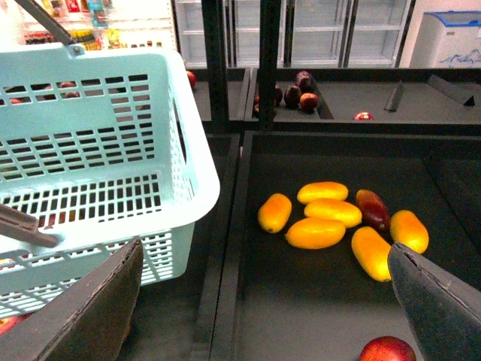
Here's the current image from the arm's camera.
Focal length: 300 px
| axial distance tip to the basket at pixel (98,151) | 13in. |
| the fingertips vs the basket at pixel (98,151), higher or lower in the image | Lower. |
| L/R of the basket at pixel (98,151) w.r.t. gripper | Left. |
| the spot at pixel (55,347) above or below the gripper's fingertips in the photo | Below. |
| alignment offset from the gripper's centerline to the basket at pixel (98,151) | 9in left and 5in down. |
